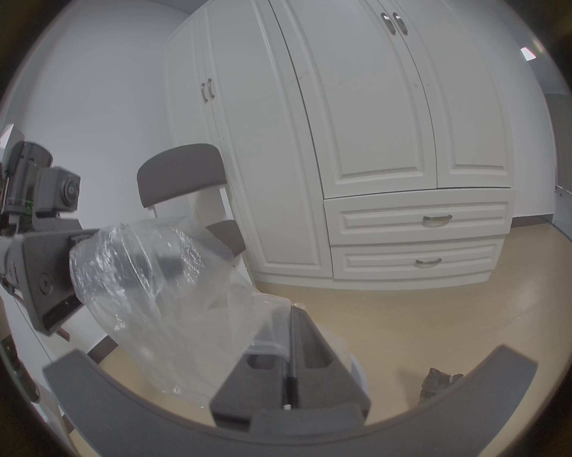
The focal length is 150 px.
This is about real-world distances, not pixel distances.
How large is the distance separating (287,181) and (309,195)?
0.335 feet

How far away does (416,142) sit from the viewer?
13.70 inches

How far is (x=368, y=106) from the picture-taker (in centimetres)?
36.1

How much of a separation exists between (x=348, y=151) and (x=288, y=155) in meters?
0.210

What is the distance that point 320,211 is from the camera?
22.35 inches

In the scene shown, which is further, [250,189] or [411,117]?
[250,189]

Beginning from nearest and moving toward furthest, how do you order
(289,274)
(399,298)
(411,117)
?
1. (411,117)
2. (399,298)
3. (289,274)

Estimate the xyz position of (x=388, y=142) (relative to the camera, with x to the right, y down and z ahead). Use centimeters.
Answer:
(31.9, -26.9, 38.5)

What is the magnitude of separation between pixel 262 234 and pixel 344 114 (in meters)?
0.582

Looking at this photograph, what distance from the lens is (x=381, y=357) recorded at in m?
0.351

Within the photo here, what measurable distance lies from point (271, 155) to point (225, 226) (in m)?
0.314

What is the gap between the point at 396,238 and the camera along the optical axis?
0.478 metres

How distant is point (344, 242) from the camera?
57.0 centimetres

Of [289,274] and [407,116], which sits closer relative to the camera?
[407,116]

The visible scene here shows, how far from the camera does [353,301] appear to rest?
23.96 inches

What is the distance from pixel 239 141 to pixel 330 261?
2.080 feet

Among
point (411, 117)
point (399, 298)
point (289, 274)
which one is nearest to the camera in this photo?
point (411, 117)

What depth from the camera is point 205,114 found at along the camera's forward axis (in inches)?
22.58

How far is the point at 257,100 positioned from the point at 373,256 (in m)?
0.752

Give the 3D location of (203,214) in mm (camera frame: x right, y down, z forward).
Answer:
(-479, -84, 837)

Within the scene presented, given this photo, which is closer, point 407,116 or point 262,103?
point 407,116

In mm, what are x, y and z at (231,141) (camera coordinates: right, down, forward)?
(-233, -374, 585)

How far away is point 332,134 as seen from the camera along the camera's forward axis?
1.455 ft
